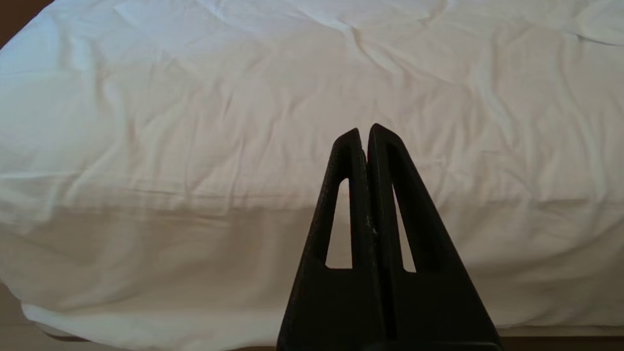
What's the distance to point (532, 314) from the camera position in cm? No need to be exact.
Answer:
50cm
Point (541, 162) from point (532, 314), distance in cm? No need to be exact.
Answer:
21cm
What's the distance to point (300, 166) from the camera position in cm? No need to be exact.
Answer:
42cm
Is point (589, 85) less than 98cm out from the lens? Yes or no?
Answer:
Yes
